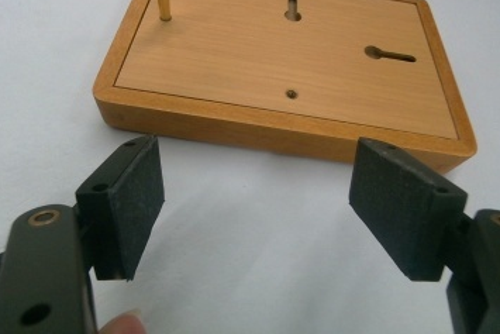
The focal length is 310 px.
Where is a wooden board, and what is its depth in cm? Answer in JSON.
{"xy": [231, 75], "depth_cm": 13.9}
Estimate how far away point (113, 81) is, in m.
0.130
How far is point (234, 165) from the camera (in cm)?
13.9
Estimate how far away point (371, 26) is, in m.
0.171
